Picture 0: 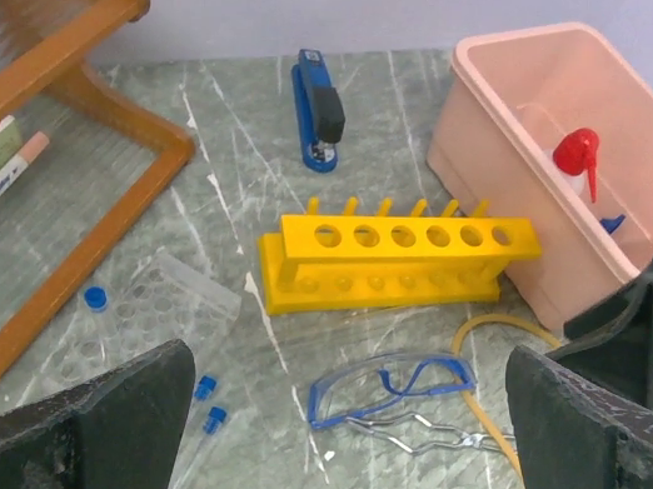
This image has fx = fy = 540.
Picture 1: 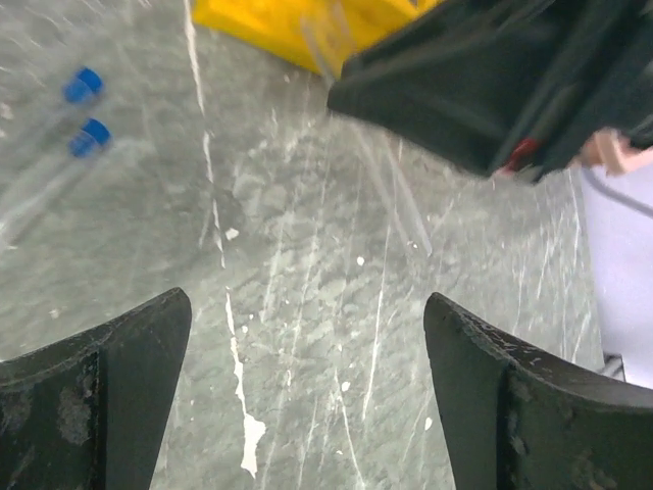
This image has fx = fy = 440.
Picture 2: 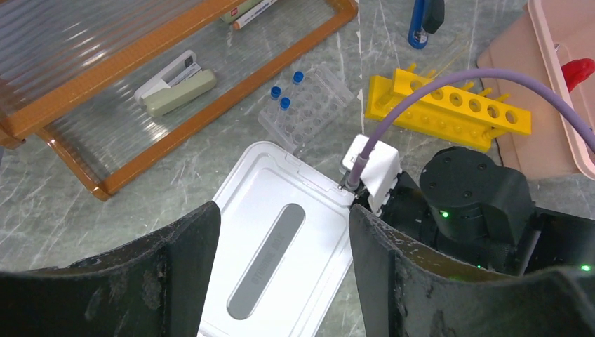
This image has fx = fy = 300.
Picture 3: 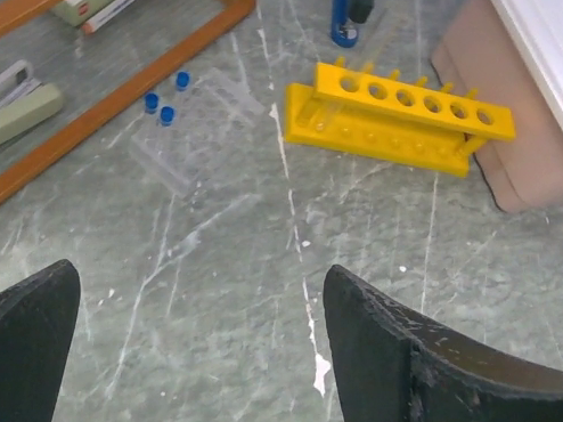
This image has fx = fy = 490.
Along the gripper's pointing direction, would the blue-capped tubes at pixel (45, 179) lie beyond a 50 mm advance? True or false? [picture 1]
true
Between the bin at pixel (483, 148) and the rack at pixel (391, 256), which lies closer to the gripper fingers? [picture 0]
the rack
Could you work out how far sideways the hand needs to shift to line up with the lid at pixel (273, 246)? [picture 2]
left: 27 mm
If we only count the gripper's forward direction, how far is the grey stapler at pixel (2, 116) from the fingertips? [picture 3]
roughly 272 mm
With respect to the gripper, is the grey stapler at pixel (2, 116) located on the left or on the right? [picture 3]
left
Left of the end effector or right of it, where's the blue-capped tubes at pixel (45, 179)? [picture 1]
left
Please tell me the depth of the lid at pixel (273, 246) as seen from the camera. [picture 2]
roughly 433 mm
